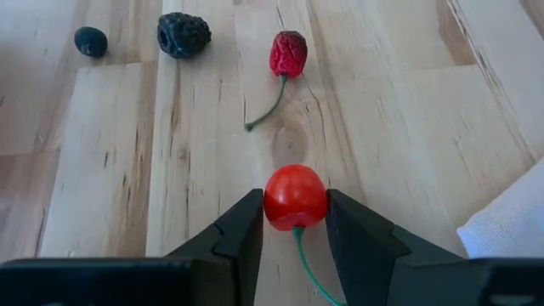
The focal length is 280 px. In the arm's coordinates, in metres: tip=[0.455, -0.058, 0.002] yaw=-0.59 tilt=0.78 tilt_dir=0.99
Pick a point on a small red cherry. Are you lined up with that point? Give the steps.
Small red cherry: pixel (296, 195)
Where the gripper would land if it went straight down: (299, 203)
Error right in the picture ~ -0.002 m
Error up in the picture ~ -0.002 m
Picture right, in the arm's axes = (cos(yaw), sin(yaw)) = (cos(-0.59), sin(-0.59)) = (0.831, -0.556)
Picture up, in the arm's axes = (-sin(yaw), cos(yaw)) = (0.556, 0.831)
Move = error right * picture right + error up * picture up = -0.002 * (0.831, -0.556) + (-0.002) * (0.556, 0.831) = (-0.003, -0.001) m
Target = tip + move = (0.455, -0.058) + (-0.003, -0.001) = (0.452, -0.059) m
Length of the move = sqrt((-0.003)**2 + (-0.001)**2) = 0.003 m
Lined up (within 0.02 m)? 0.003 < 0.02, so yes
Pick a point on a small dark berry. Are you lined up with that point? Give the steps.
Small dark berry: pixel (90, 42)
Where the gripper would land if it went straight down: (299, 203)
Error right in the picture ~ -0.108 m
Error up in the picture ~ 0.088 m
Picture right, in the arm's axes = (cos(yaw), sin(yaw)) = (cos(-0.59), sin(-0.59)) = (0.831, -0.556)
Picture up, in the arm's axes = (-sin(yaw), cos(yaw)) = (0.556, 0.831)
Move = error right * picture right + error up * picture up = -0.108 * (0.831, -0.556) + 0.088 * (0.556, 0.831) = (-0.041, 0.133) m
Target = tip + move = (0.455, -0.058) + (-0.041, 0.133) = (0.414, 0.075) m
Length of the move = sqrt((-0.041)**2 + 0.133**2) = 0.139 m
Lined up (within 0.02 m)? 0.139 >= 0.02, so no
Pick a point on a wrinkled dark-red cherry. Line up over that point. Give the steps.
Wrinkled dark-red cherry: pixel (289, 52)
Where the gripper would land if it went straight down: (299, 203)
Error right in the picture ~ -0.002 m
Error up in the picture ~ 0.072 m
Picture right, in the arm's axes = (cos(yaw), sin(yaw)) = (cos(-0.59), sin(-0.59)) = (0.831, -0.556)
Picture up, in the arm's axes = (-sin(yaw), cos(yaw)) = (0.556, 0.831)
Move = error right * picture right + error up * picture up = -0.002 * (0.831, -0.556) + 0.072 * (0.556, 0.831) = (0.038, 0.061) m
Target = tip + move = (0.455, -0.058) + (0.038, 0.061) = (0.493, 0.003) m
Length of the move = sqrt(0.038**2 + 0.061**2) = 0.072 m
Lined up before the move (within 0.02 m)? 0.072 >= 0.02, so no
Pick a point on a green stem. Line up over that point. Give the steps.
Green stem: pixel (308, 263)
Where the gripper would land if it went straight down: (299, 203)
Error right in the picture ~ 0.003 m
Error up in the picture ~ -0.022 m
Picture right, in the arm's axes = (cos(yaw), sin(yaw)) = (cos(-0.59), sin(-0.59)) = (0.831, -0.556)
Picture up, in the arm's axes = (-sin(yaw), cos(yaw)) = (0.556, 0.831)
Move = error right * picture right + error up * picture up = 0.003 * (0.831, -0.556) + (-0.022) * (0.556, 0.831) = (-0.010, -0.020) m
Target = tip + move = (0.455, -0.058) + (-0.010, -0.020) = (0.445, -0.078) m
Length of the move = sqrt((-0.010)**2 + (-0.020)**2) = 0.022 m
Lined up before the move (within 0.02 m)? 0.022 >= 0.02, so no
